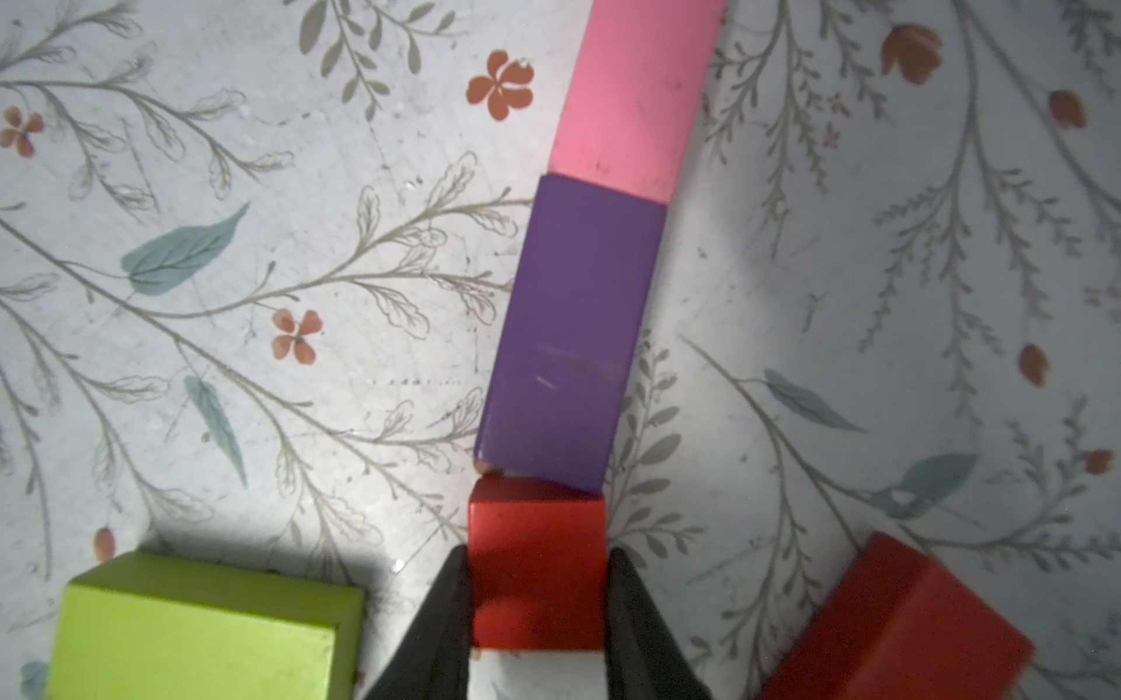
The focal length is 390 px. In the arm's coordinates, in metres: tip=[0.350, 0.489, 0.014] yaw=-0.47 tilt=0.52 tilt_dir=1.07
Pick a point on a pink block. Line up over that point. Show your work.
Pink block: at (637, 91)
Where the gripper would land: (545, 566)
Offset right in the image: about 0.018 m
Offset up in the image: about 0.100 m
Image right, in the arm's axes = (cos(yaw), sin(yaw)) = (cos(-0.47), sin(-0.47)) = (0.892, -0.453)
Image up, in the arm's axes = (-sin(yaw), cos(yaw)) = (0.453, 0.892)
Move = offset right * image right + offset up * image up = 0.018 * (0.892, -0.453) + 0.100 * (0.453, 0.892) = (0.061, 0.081) m
New position = tip + move = (0.350, 0.489) + (0.061, 0.081) = (0.411, 0.570) m
Length of the move = sqrt(0.061^2 + 0.081^2) = 0.101 m
Lined up before the move (within 0.02 m)? 0.101 >= 0.02, so no
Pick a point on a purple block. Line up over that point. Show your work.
Purple block: at (564, 333)
Where the gripper would land: (545, 566)
Offset right in the image: about 0.003 m
Offset up in the image: about 0.052 m
Image right, in the arm's axes = (cos(yaw), sin(yaw)) = (cos(-0.47), sin(-0.47)) = (0.892, -0.453)
Image up, in the arm's axes = (-sin(yaw), cos(yaw)) = (0.453, 0.892)
Move = offset right * image right + offset up * image up = 0.003 * (0.892, -0.453) + 0.052 * (0.453, 0.892) = (0.026, 0.045) m
New position = tip + move = (0.350, 0.489) + (0.026, 0.045) = (0.376, 0.534) m
Length of the move = sqrt(0.026^2 + 0.045^2) = 0.052 m
Lined up before the move (within 0.02 m)? 0.052 >= 0.02, so no
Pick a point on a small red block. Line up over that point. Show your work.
Small red block: at (536, 544)
Where the gripper would land: (545, 566)
Offset right in the image: about -0.003 m
Offset up in the image: about 0.010 m
Image right, in the arm's axes = (cos(yaw), sin(yaw)) = (cos(-0.47), sin(-0.47)) = (0.892, -0.453)
Image up, in the arm's axes = (-sin(yaw), cos(yaw)) = (0.453, 0.892)
Move = offset right * image right + offset up * image up = -0.003 * (0.892, -0.453) + 0.010 * (0.453, 0.892) = (0.002, 0.010) m
New position = tip + move = (0.350, 0.489) + (0.002, 0.010) = (0.352, 0.499) m
Length of the move = sqrt(0.002^2 + 0.010^2) = 0.010 m
Lined up before the move (within 0.02 m)? 0.010 < 0.02, so yes
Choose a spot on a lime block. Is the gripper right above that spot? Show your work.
Lime block: at (194, 637)
Where the gripper would land: (545, 566)
Offset right in the image: about -0.075 m
Offset up in the image: about -0.009 m
Image right, in the arm's axes = (cos(yaw), sin(yaw)) = (cos(-0.47), sin(-0.47)) = (0.892, -0.453)
Image up, in the arm's axes = (-sin(yaw), cos(yaw)) = (0.453, 0.892)
Move = offset right * image right + offset up * image up = -0.075 * (0.892, -0.453) + (-0.009) * (0.453, 0.892) = (-0.071, 0.026) m
New position = tip + move = (0.350, 0.489) + (-0.071, 0.026) = (0.279, 0.515) m
Length of the move = sqrt((-0.071)^2 + 0.026^2) = 0.076 m
Lined up (within 0.02 m)? 0.076 >= 0.02, so no
